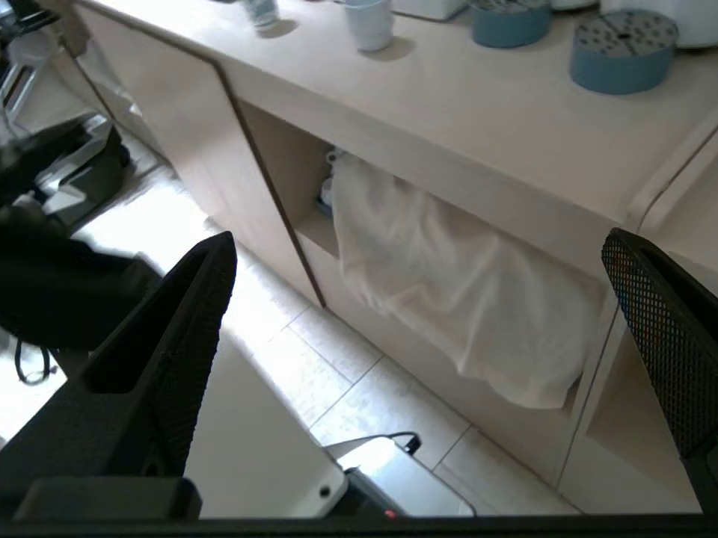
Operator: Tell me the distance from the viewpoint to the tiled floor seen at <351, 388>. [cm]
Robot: approx. 143.0 centimetres
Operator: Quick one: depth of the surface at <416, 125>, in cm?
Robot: approx. 63.5 centimetres
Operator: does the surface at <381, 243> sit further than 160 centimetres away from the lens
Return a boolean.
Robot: false
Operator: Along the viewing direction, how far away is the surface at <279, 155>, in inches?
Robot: approx. 45.5 inches
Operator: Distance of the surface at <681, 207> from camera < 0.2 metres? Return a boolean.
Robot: false
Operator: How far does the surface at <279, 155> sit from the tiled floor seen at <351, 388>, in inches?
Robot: approx. 27.3 inches
